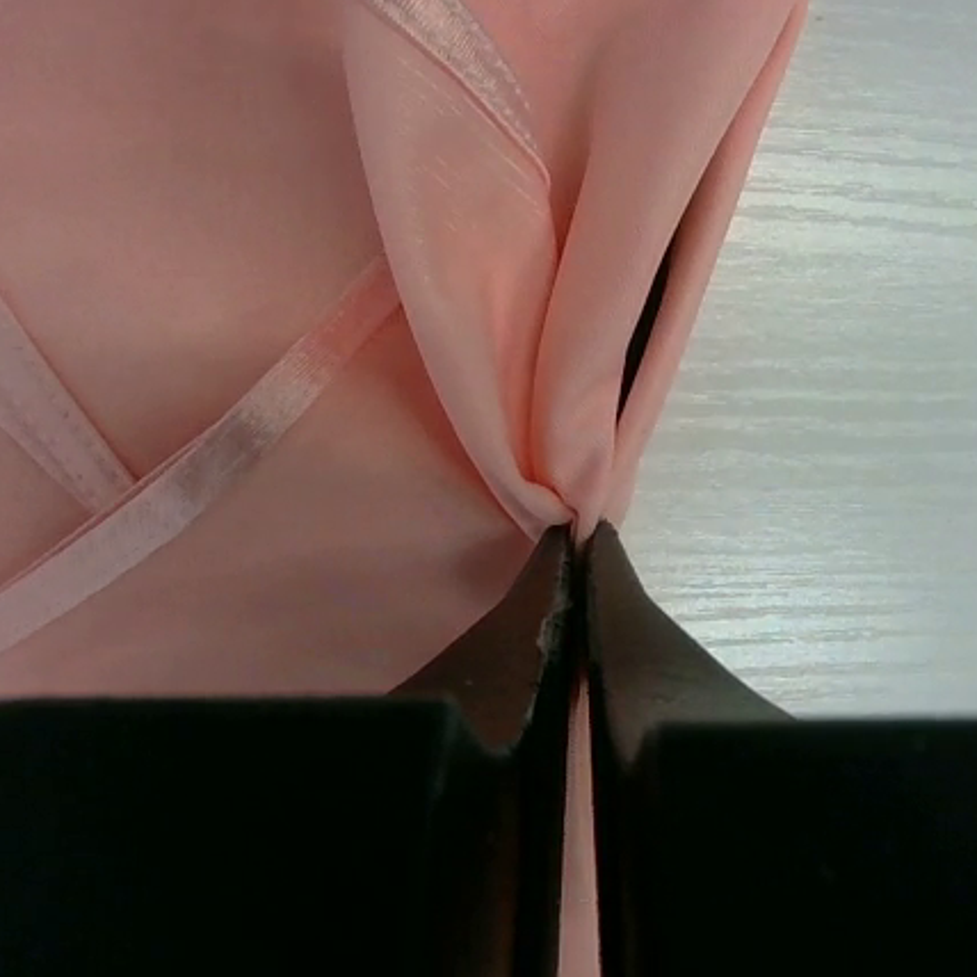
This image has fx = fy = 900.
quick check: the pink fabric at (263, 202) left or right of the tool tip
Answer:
left
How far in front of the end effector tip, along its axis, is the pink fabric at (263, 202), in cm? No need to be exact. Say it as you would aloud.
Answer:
four centimetres
